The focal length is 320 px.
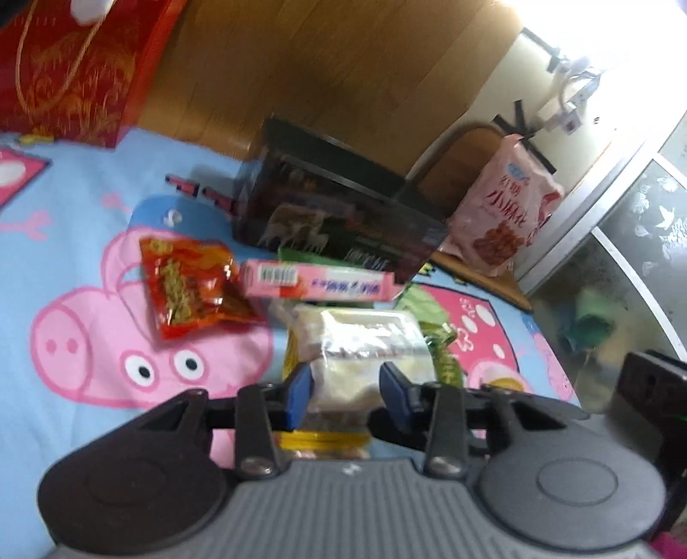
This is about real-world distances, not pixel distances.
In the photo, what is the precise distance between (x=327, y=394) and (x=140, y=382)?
0.101m

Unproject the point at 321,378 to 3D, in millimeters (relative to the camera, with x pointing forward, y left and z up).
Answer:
(148, 14, -39)

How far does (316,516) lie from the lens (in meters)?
0.047

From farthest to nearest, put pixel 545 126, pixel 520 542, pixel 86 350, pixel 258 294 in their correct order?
pixel 545 126
pixel 258 294
pixel 86 350
pixel 520 542

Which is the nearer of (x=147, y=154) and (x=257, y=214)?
(x=257, y=214)

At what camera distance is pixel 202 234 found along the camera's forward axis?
9.40 inches

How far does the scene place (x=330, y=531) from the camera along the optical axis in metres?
0.043

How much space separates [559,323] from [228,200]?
763 millimetres

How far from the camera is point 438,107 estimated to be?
0.408 meters

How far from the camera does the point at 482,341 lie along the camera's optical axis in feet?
1.259

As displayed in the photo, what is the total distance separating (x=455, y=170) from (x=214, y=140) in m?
0.387

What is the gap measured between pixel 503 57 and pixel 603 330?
61.2cm

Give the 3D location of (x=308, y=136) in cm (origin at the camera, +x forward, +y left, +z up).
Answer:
(30.5, 4.5, 16.6)

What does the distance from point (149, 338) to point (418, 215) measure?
0.249 m

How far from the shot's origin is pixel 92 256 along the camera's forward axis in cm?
16.2

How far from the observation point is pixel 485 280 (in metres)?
0.527

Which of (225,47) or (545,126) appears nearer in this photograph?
(225,47)

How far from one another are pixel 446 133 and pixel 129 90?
45.5 centimetres

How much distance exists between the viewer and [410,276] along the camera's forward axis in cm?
35.4

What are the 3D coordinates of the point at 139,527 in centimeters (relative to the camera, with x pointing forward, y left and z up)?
(3.5, 3.7, -4.1)

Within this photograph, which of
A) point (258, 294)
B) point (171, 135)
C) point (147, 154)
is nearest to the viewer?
point (258, 294)

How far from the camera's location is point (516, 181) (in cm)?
44.5
